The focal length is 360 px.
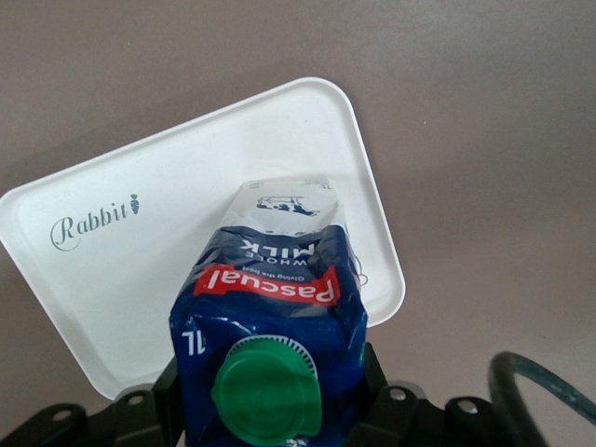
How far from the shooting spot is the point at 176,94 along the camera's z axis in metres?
0.278

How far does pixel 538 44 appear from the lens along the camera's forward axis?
0.274 meters

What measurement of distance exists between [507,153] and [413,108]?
0.292 ft

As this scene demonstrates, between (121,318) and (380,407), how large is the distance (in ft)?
0.939

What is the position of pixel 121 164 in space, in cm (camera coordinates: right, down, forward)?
(-14.4, -4.9, 28.8)

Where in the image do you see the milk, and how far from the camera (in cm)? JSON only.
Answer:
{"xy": [269, 299], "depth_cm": 12.1}

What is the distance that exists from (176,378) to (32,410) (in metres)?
0.336

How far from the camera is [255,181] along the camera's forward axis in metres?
0.292

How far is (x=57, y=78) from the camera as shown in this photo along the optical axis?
0.273 m

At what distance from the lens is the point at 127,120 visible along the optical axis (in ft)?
0.925

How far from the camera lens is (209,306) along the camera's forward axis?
0.114 metres

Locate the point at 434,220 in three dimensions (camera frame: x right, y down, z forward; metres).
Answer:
(0.116, -0.004, 0.310)

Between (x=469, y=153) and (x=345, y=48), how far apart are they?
0.131m

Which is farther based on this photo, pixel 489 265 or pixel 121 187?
pixel 489 265

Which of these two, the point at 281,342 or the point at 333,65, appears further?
the point at 333,65

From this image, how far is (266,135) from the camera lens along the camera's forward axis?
283 mm

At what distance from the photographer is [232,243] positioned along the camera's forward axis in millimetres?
160

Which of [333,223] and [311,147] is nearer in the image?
[333,223]

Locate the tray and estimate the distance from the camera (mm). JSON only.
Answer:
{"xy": [140, 279], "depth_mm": 313}
